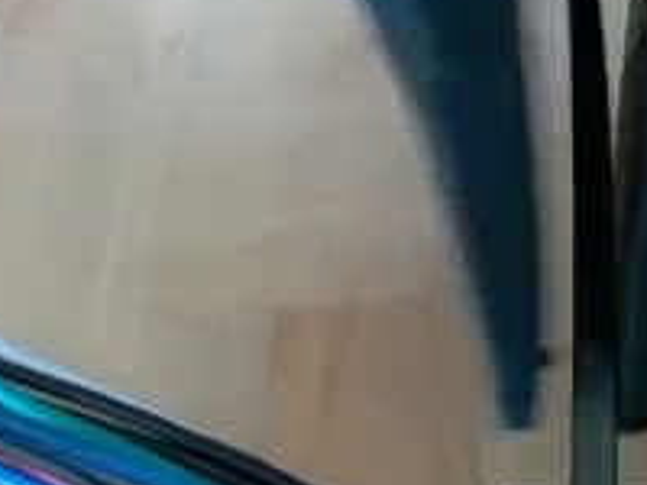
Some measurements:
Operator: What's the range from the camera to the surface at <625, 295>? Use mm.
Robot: 104 mm
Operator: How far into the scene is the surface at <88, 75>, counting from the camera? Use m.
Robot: 0.192 m
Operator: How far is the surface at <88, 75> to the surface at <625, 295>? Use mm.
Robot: 118 mm
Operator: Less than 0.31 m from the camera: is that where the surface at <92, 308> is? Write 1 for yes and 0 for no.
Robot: 1
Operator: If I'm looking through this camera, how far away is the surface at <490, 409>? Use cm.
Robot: 12.9 cm
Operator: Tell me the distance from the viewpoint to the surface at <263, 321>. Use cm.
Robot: 14.5 cm
